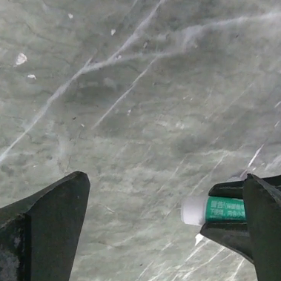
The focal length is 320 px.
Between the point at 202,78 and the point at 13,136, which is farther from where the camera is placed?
the point at 202,78

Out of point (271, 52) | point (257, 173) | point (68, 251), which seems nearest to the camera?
point (68, 251)

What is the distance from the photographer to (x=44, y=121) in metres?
0.190

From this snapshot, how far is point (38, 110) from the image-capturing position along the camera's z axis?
0.611ft

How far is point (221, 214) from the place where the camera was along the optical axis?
0.182 m

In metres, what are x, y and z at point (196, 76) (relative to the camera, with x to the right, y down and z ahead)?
(0.037, -0.042, 0.207)

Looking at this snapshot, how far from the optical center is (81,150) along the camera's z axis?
0.208 m

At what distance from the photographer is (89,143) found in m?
0.207

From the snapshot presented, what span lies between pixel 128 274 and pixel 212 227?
0.450ft

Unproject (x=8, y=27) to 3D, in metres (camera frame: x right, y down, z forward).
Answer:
(-0.062, -0.054, 0.161)

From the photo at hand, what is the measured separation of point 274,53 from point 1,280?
211 millimetres

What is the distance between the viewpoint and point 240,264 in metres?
0.348

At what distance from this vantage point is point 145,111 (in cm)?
20.8

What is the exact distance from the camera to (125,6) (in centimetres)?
17.2

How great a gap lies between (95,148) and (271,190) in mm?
125

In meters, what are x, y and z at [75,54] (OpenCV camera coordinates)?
(-0.034, -0.046, 0.177)

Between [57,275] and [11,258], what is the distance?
0.116 ft

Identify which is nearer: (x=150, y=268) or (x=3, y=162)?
(x=3, y=162)

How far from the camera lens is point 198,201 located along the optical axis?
19.1 cm

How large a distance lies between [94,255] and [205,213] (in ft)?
0.382

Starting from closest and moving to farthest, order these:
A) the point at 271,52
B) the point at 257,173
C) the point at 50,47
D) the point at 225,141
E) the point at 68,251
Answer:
the point at 68,251, the point at 50,47, the point at 271,52, the point at 225,141, the point at 257,173

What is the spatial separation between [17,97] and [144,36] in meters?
0.077
